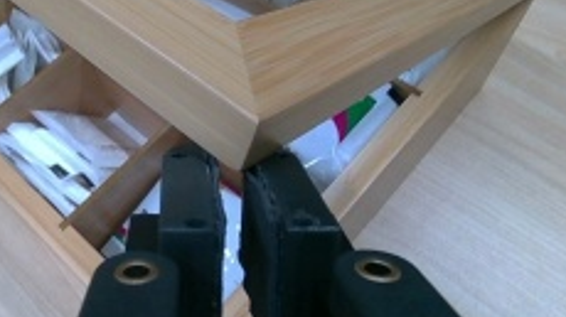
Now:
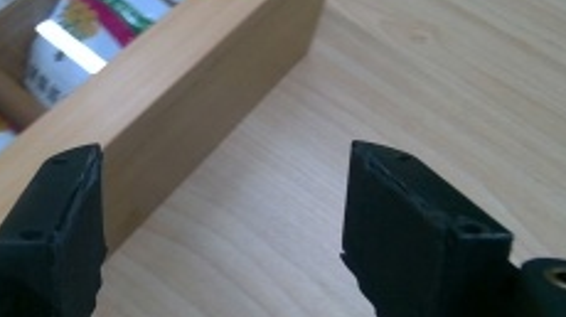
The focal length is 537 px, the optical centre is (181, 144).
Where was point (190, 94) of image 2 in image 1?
[398, 154]
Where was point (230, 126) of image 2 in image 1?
[411, 168]
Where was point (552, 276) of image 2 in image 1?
on the gripper
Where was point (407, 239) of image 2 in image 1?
on the gripper
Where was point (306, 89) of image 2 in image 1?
[483, 127]
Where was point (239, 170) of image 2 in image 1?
[423, 212]
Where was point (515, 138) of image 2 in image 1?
out of view
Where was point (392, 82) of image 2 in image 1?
out of view
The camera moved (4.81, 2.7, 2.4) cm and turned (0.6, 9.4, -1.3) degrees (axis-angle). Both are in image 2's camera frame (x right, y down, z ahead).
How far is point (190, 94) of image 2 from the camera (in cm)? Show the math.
In image 1: (398, 154)
Lens distortion: small
Without the rotation = (398, 154) rotated by (-0.6, -9.4, 1.3) degrees = (301, 163)
Disparity in x = 301 - 190 = 111 px
Pixels from centre = 301 - 181 = 120 px
Depth = (focal length * move right - pixels from centre * move ahead) / disparity = (537 * 4.81 - 120 * 2.4) / 111 = (2582.97 - 288) / 111 = 2294.97 / 111 = 20.7 cm
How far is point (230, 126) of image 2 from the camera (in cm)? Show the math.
In image 1: (411, 168)
Lens distortion: small
Without the rotation = (411, 168) rotated by (-0.6, -9.4, 1.3) degrees = (312, 176)
Disparity in x = 312 - 230 = 82 px
Pixels from centre = 312 - 181 = 131 px
Depth = (focal length * move right - pixels from centre * move ahead) / disparity = (537 * 4.81 - 131 * 2.4) / 82 = (2582.97 - 314.4) / 82 = 2268.57 / 82 = 27.7 cm
